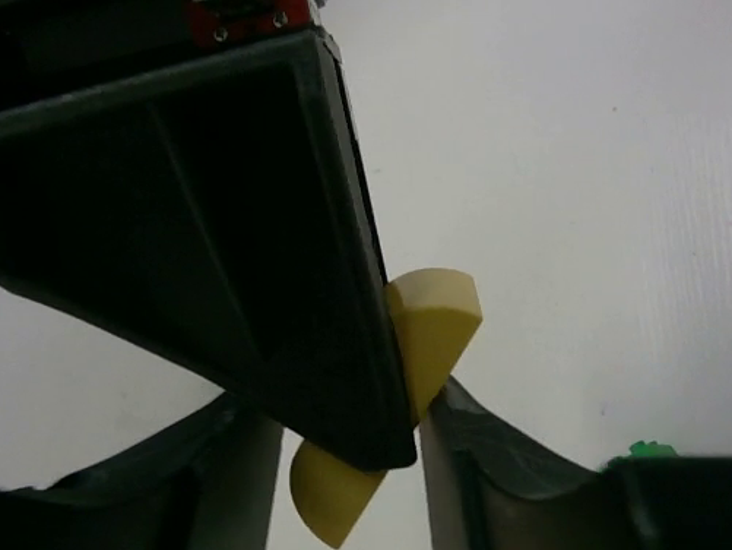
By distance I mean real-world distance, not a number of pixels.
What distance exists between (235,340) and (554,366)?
12.53 inches

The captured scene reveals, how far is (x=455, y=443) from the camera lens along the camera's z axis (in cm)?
8.9

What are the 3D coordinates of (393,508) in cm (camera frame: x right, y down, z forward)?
(2.3, 19.3, 46.1)

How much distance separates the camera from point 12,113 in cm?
8.5

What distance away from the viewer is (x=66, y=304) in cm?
9.4

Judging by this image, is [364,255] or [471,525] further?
[364,255]

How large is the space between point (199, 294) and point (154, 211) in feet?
0.052

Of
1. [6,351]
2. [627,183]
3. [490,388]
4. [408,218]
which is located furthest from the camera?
[6,351]

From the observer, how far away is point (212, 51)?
8.2cm

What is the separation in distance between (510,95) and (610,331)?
0.211 m

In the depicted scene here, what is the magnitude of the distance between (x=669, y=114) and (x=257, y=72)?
1.145 feet

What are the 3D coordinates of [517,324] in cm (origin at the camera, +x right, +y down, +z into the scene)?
(10.9, 3.5, 40.8)

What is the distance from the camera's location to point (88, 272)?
0.097 metres

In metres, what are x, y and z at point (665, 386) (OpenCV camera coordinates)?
(0.172, 0.064, 0.321)

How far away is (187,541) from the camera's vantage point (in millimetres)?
70

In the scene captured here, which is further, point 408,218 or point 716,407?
point 408,218

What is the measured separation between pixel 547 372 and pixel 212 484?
0.335 metres

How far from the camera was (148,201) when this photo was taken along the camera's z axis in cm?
9.0

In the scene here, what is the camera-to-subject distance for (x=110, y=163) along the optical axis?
87mm

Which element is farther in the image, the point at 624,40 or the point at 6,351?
the point at 6,351

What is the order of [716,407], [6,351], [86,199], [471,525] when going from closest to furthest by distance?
[471,525], [86,199], [716,407], [6,351]

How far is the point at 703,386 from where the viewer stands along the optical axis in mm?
305
